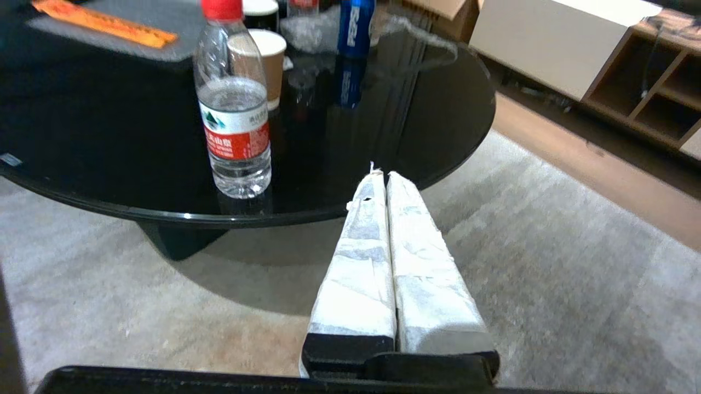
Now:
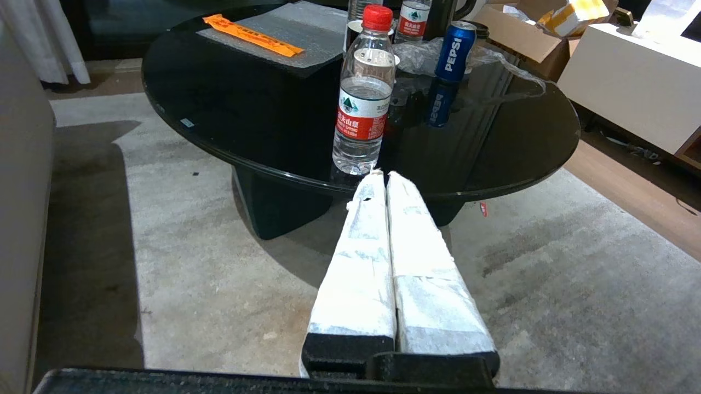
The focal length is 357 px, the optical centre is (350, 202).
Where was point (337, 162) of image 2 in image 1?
[221, 186]
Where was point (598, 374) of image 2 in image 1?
[537, 333]
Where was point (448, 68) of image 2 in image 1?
[350, 42]
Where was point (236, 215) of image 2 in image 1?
[141, 237]
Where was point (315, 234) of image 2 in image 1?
[237, 243]
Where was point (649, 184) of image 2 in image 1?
[563, 131]
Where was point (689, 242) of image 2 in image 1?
[600, 183]
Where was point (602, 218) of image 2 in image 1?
[526, 173]
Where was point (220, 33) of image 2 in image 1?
[62, 23]
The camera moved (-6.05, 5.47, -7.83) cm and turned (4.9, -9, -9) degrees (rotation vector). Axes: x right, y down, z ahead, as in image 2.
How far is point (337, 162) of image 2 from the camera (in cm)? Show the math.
In image 1: (221, 186)
Lens distortion: small
Without the rotation = (221, 186) rotated by (-4.9, 9, 9) degrees = (283, 202)
Shift in x = 283 - 337 = -54 px
Pixels from centre = 283 - 350 = -67 px
Depth = (focal length * move right - pixels from centre * move ahead) / shift = (357 * (-6.05) - (-67) * (-7.83)) / (-54) = (-2159.85 - 524.61) / (-54) = -2684.46 / (-54) = 49.7 cm
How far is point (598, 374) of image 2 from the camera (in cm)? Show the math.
In image 1: (537, 333)
Lens distortion: small
Without the rotation = (537, 333) rotated by (-4.9, 9, 9) degrees = (596, 421)
Shift in y = 421 - 374 = 47 px
Pixels from centre = 421 - 202 = 219 px
Depth = (focal length * move down - pixels from centre * move ahead) / shift = (357 * 5.47 - 219 * (-7.83)) / 47 = (1952.79 - (-1714.77)) / 47 = 3667.56 / 47 = 78.0 cm
